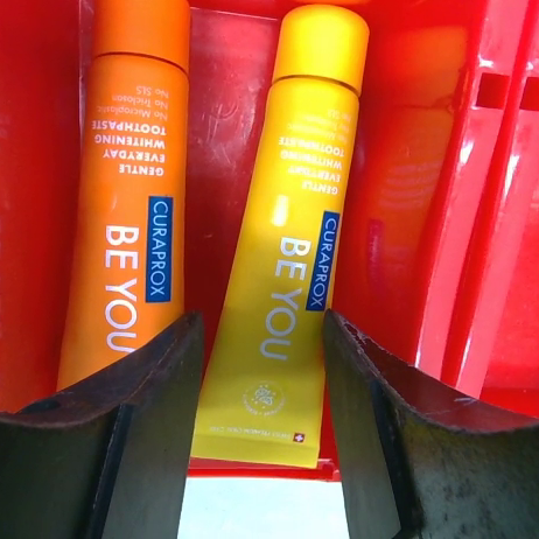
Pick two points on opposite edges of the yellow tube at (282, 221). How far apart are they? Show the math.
Physical size ~ 14.8 cm
Edges: (254, 461), (308, 6)
Apparent size = sqrt((308 - 254)**2 + (461 - 6)**2) = 458 px
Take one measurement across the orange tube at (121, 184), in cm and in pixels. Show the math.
Physical size ~ 3.0 cm
Edges: (81, 181), (183, 191)
Apparent size = sqrt((183 - 81)**2 + (191 - 181)**2) = 102 px
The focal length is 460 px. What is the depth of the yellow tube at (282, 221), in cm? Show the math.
Depth = focal length * physical size / apparent size = 460 * 14.8 / 458 = 14.9 cm
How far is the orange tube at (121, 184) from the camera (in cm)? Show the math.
Depth = focal length * physical size / apparent size = 460 * 3.0 / 102 = 13.5 cm
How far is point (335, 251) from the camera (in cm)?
14.7
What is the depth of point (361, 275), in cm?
14.6
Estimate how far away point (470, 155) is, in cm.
10.2
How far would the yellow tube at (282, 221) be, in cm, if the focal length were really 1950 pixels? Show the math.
Depth = focal length * physical size / apparent size = 1950 * 14.8 / 458 = 63.0 cm
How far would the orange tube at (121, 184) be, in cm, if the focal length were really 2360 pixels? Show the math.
Depth = focal length * physical size / apparent size = 2360 * 3.0 / 102 = 69.4 cm
